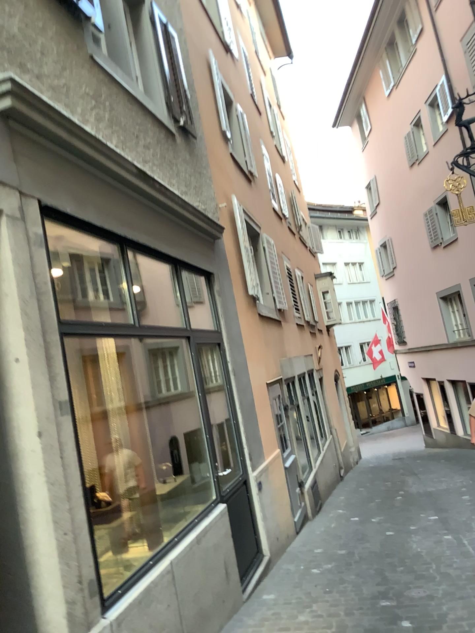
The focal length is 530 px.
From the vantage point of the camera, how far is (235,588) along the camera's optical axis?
4.41m

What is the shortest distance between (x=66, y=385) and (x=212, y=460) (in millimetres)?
2248

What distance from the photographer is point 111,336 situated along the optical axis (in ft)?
10.9

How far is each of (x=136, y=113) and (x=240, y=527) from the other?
12.2 ft

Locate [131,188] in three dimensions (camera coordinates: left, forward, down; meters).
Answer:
(0.82, 4.04, -0.97)

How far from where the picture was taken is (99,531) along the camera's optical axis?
286 cm

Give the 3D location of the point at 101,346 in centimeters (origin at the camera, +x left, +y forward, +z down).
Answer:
(112, 432, 26)

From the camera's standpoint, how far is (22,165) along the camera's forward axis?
2807 mm

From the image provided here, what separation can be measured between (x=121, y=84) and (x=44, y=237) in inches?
78.9

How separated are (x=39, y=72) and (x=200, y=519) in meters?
3.30

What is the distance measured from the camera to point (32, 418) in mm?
2516

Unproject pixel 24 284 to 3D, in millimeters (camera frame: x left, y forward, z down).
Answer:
(1060, 2613, -151)

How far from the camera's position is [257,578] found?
16.1ft

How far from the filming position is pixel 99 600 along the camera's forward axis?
2.67 m

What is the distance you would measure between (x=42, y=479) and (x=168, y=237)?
2.64m

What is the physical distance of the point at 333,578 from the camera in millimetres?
4602

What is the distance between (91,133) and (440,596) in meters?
4.19

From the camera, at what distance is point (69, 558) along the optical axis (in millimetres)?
2508
